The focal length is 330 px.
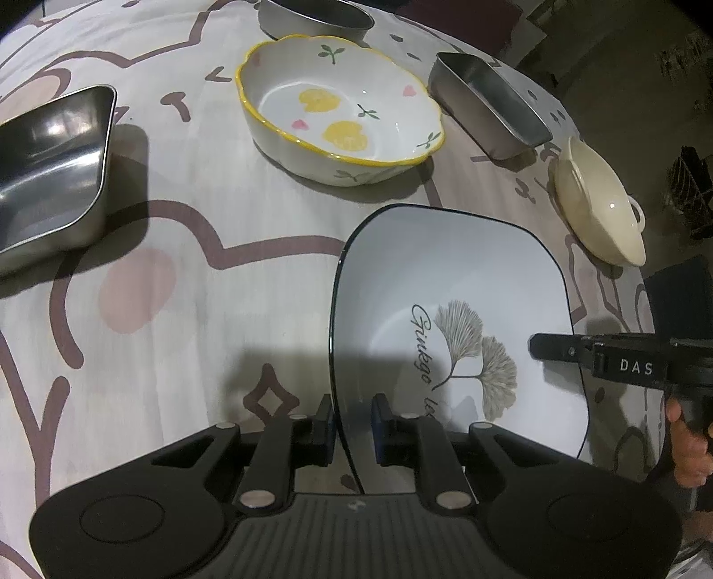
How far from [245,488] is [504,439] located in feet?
0.225

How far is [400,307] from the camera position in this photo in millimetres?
195

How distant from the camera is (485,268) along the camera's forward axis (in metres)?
0.206

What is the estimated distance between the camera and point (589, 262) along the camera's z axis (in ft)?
1.049

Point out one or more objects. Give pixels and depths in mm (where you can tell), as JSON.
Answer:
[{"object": "patterned cloth", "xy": [178, 249], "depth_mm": 161}, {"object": "round steel pan", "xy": [311, 17]}]

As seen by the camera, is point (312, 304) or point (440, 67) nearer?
point (312, 304)

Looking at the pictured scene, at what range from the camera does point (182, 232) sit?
0.164m

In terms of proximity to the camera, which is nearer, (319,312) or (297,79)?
(319,312)

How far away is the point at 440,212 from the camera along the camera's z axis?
0.593 ft

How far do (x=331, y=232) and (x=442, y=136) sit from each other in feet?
0.343

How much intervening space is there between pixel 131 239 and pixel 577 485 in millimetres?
215

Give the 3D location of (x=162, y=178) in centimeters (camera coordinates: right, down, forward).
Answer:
(-11.8, -9.0, 16.5)

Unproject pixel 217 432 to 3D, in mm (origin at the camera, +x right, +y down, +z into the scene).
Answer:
(-40, 31, 87)

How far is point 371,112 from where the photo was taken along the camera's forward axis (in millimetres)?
232

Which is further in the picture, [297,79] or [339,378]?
[297,79]

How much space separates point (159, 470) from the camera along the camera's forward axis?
0.062 meters

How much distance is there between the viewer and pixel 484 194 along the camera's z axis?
0.266 metres

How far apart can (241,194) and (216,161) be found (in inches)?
1.28
